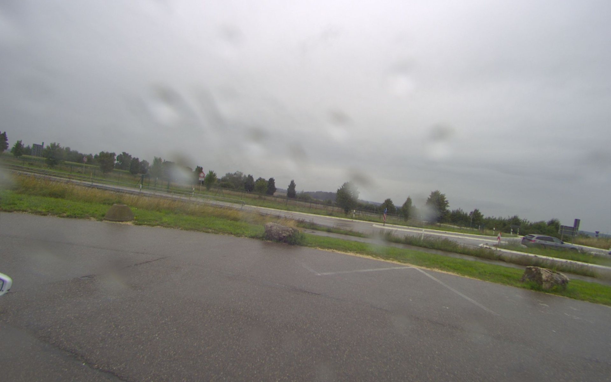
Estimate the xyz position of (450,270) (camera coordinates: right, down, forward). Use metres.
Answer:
(3.66, 1.75, 8.02)

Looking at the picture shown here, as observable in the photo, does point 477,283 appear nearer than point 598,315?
No

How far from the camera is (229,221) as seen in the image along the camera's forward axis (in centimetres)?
1128

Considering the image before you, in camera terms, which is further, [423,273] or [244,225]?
[244,225]

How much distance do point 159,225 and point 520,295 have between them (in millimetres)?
8927

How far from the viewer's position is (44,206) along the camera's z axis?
8.82 m

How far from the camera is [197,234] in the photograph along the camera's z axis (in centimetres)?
849

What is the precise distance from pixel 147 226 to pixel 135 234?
1490 mm

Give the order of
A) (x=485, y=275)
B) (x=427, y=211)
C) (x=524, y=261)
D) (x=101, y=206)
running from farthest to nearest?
(x=427, y=211) → (x=524, y=261) → (x=101, y=206) → (x=485, y=275)

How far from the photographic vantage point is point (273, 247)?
26.1 ft

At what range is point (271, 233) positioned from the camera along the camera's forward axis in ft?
28.9

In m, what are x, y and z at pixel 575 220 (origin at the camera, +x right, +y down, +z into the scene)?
(30.50, 2.26, 35.60)

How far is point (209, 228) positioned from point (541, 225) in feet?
300

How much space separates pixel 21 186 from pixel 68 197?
55.2 inches

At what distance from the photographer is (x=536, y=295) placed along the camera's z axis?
6.67m

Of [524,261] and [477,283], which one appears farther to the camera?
[524,261]

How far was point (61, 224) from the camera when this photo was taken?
7.34 m

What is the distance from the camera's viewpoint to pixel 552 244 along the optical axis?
29498mm

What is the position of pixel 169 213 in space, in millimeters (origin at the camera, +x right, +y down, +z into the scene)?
(-4899, 470, 11171)

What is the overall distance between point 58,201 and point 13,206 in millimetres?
1579

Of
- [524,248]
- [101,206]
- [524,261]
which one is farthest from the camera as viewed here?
[524,248]

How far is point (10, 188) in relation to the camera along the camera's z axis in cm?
1008

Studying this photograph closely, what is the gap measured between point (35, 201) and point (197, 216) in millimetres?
4593
